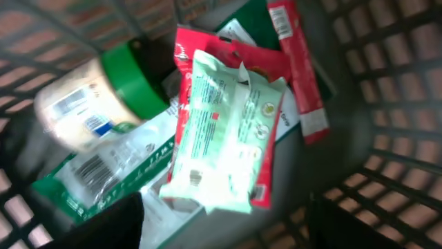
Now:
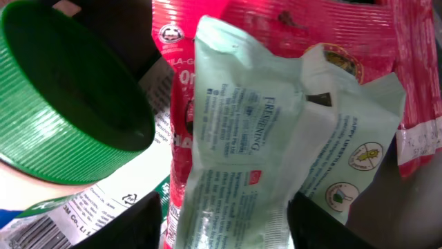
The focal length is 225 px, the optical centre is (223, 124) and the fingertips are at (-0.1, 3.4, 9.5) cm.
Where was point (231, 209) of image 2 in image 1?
[203, 128]
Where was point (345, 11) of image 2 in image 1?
[263, 52]
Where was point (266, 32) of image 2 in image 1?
[226, 59]
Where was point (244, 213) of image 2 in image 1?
[209, 131]
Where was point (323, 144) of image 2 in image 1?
[245, 101]
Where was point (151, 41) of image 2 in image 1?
[173, 60]
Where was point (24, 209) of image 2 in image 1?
[115, 124]
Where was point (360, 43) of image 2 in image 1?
[270, 67]
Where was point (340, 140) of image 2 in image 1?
[254, 101]
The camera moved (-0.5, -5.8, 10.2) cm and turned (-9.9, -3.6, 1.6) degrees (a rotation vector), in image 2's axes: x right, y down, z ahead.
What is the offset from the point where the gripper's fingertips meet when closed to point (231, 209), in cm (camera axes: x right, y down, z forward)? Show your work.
In image 1: (203, 128)
Lens distortion: small
Corrected for the turn = (203, 128) rotated by (9.9, 3.6, -1.6) degrees = (217, 89)
Parallax in y = 89 − 209 = -120 px
Pixels from centre = 89 − 124 = -35 px
Depth = (focal length × move down − pixels from centre × move ahead) ÷ parallax = (225 × (-5.8) − (-35) × 10.2) ÷ (-120) = (-1305 − (-357)) ÷ (-120) = -948 ÷ (-120) = 7.9 cm
Right of the camera = (x − centre x) × depth ÷ focal length = (231 − 223) × 7.9 ÷ 225 = 0.3 cm
Down from the camera = (y − centre y) × depth ÷ focal length = (209 − 124) × 7.9 ÷ 225 = 3.0 cm
From the fingertips = (right, down, depth) − fingertips = (0.3, 3.0, 7.9) − (-0.1, 3.4, 9.5) = (0.4, -0.4, -1.6) cm
Would closing now pinch that exact spot? maybe
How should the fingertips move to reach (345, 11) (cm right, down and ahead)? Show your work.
In image 1: (263, 52)
Lens distortion: small
Corrected for the turn = (263, 52) rotated by (9.9, 3.6, -1.6) degrees = (279, 3)
Parallax in x = 279 − 345 = -66 px
Pixels from centre = 279 − 223 = 56 px
Depth = (focal length × move right − pixels from centre × move ahead) ÷ parallax = (225 × (-0.5) − 56 × 10.2) ÷ (-66) = (-112.5 − 571.2) ÷ (-66) = -683.7 ÷ (-66) = 10.4 cm
Right of the camera ≈ 5.8 cm
Down from the camera ≈ -5.4 cm
From the fingertips = (right, down, depth) − fingertips = (5.8, -5.4, 10.4) − (-0.1, 3.4, 9.5) = (5.9, -8.8, 0.9) cm
Would closing now pinch that exact spot? no
